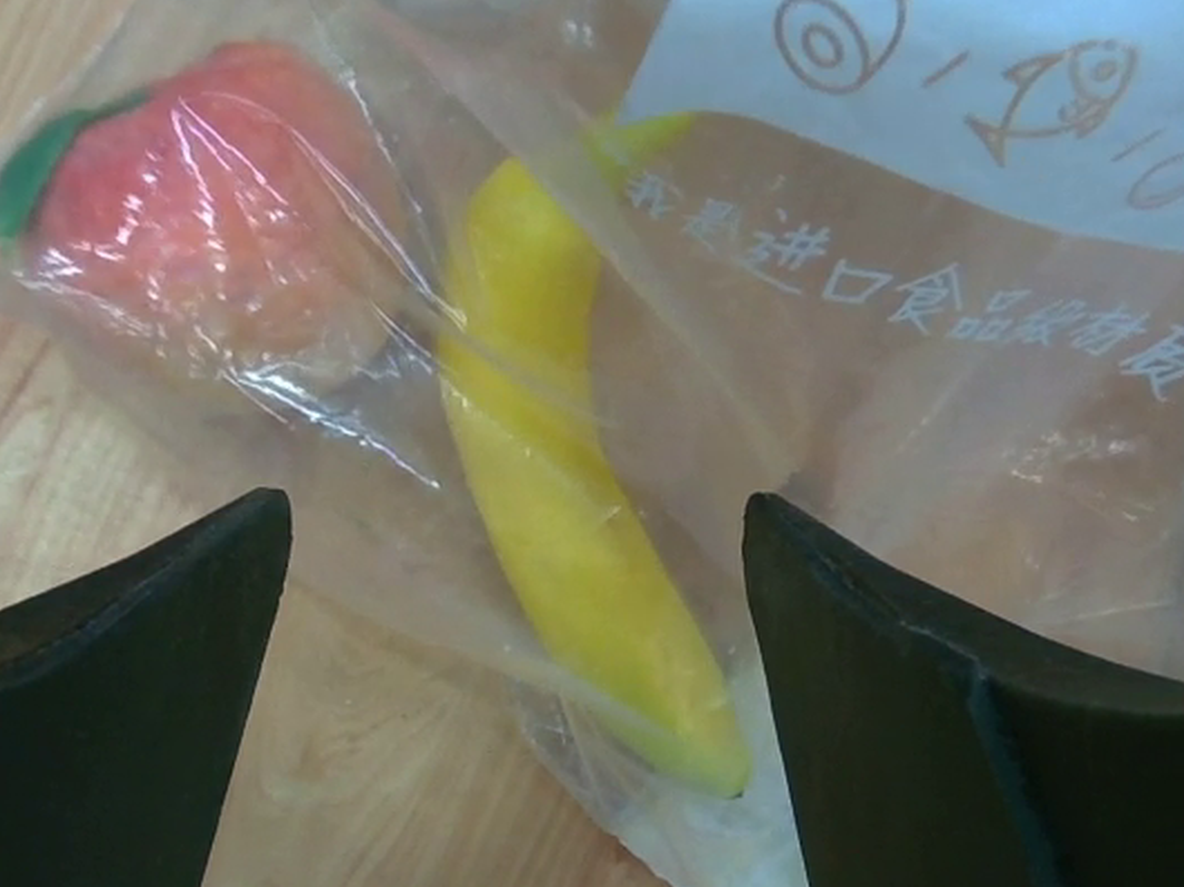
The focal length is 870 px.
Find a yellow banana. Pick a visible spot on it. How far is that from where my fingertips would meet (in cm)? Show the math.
Where the fingertips would meet: pixel (512, 515), depth: about 14.9 cm
Yellow banana: pixel (608, 613), depth: about 21.6 cm
Forward = object depth - fingertip depth = 21.6 - 14.9 = 6.7 cm
Right of the fingertips: about 2.1 cm
Down from the fingertips: about 3.3 cm
Straight-line distance = sqrt(forward^2 + right^2 + down^2) = sqrt(6.7^2 + 2.1^2 + 3.3^2) = 7.8 cm
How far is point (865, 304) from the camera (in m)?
0.256
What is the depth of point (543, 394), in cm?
22.2
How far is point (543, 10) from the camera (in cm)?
22.9
